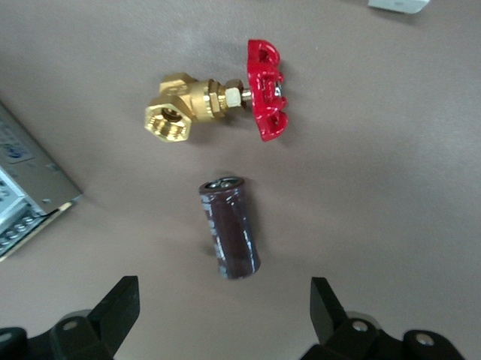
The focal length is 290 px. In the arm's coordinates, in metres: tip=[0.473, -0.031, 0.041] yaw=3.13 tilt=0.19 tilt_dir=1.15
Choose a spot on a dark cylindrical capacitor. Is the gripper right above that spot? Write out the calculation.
Dark cylindrical capacitor: pixel (222, 195)
Going straight down, the gripper lands at: (230, 268)
Error right in the picture ≈ -0.003 m
Error up in the picture ≈ 0.050 m
Picture right, in the arm's axes = (cos(yaw), sin(yaw)) = (cos(3.13), sin(3.13)) = (-1.000, 0.012)
Picture up, in the arm's axes = (-sin(yaw), cos(yaw)) = (-0.012, -1.000)
Move = error right × picture right + error up × picture up = -0.003 × (-1.000, 0.012) + 0.050 × (-0.012, -1.000) = (0.002, -0.050) m
Target = tip + move = (0.473, -0.031) + (0.002, -0.050) = (0.475, -0.081) m
Distance to move = √(0.002² + (-0.050)²) = 0.050 m
Lined up (within 0.02 m)? 0.050 ≥ 0.02, so no
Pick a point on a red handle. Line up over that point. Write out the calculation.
Red handle: pixel (264, 75)
Going straight down, the gripper lands at: (230, 268)
Error right in the picture ≈ 0.023 m
Error up in the picture ≈ 0.115 m
Picture right, in the arm's axes = (cos(yaw), sin(yaw)) = (cos(3.13), sin(3.13)) = (-1.000, 0.012)
Picture up, in the arm's axes = (-sin(yaw), cos(yaw)) = (-0.012, -1.000)
Move = error right × picture right + error up × picture up = 0.023 × (-1.000, 0.012) + 0.115 × (-0.012, -1.000) = (-0.024, -0.115) m
Target = tip + move = (0.473, -0.031) + (-0.024, -0.115) = (0.449, -0.146) m
Distance to move = √((-0.024)² + (-0.115)²) = 0.117 m
Lined up already (within 0.02 m)? 0.117 ≥ 0.02, so no
